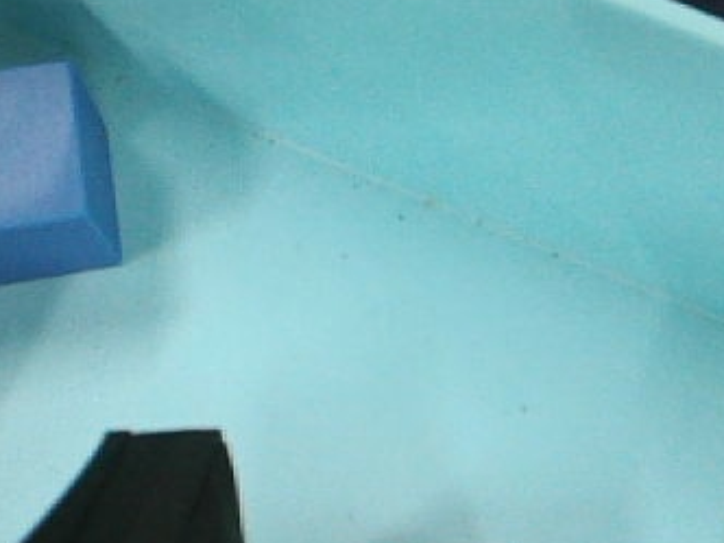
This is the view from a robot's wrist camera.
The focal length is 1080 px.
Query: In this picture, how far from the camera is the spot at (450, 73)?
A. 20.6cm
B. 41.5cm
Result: A
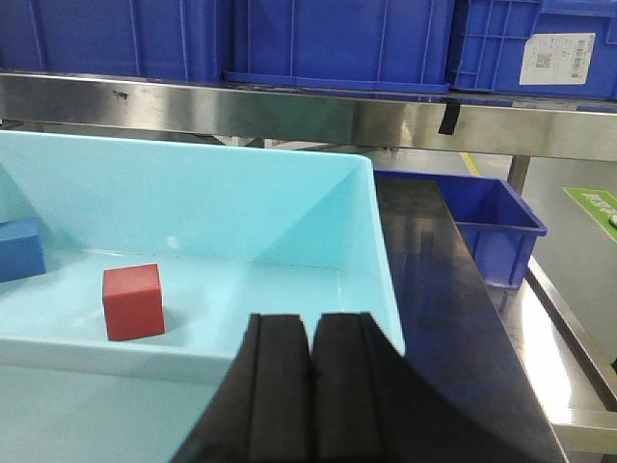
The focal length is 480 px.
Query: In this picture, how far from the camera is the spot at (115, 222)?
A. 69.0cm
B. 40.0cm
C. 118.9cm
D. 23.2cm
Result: B
